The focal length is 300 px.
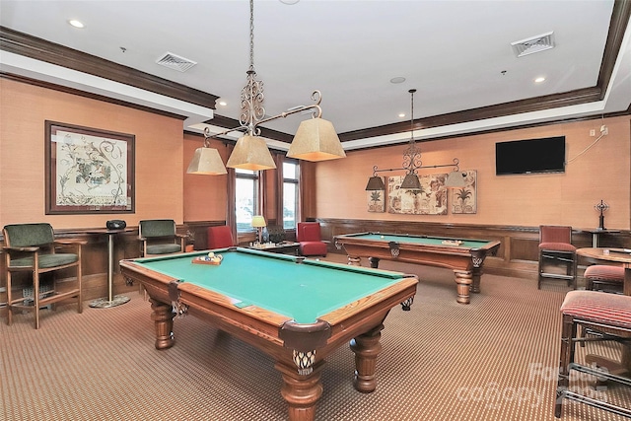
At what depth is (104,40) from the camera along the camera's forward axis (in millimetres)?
3406

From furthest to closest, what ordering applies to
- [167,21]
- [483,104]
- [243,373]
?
1. [483,104]
2. [167,21]
3. [243,373]

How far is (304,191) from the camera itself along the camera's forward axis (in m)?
8.55

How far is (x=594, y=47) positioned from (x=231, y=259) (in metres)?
4.73

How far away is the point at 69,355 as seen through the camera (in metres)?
2.69

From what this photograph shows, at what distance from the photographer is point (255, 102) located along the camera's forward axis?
8.10 ft

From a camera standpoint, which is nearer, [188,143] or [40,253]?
[40,253]

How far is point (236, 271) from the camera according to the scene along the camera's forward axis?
2.60m

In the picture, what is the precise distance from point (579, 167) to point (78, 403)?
23.5 ft

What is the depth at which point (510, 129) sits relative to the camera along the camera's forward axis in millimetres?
5805

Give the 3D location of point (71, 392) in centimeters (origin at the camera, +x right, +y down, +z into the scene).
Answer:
(-174, 130, 214)

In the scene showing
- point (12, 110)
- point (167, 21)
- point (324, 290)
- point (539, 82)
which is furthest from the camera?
point (539, 82)

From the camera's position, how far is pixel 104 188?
4.37m

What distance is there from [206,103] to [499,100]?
505 centimetres

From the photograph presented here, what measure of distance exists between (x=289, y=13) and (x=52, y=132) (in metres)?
3.44

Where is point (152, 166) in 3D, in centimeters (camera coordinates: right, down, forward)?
(-265, -72, 488)

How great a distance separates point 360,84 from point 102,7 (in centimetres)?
322

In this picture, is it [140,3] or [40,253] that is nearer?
[140,3]

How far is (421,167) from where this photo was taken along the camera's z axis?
6566mm

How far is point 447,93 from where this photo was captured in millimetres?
4926

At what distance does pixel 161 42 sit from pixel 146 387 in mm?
3481

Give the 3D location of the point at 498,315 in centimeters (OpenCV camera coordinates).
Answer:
(226, 129, 372)
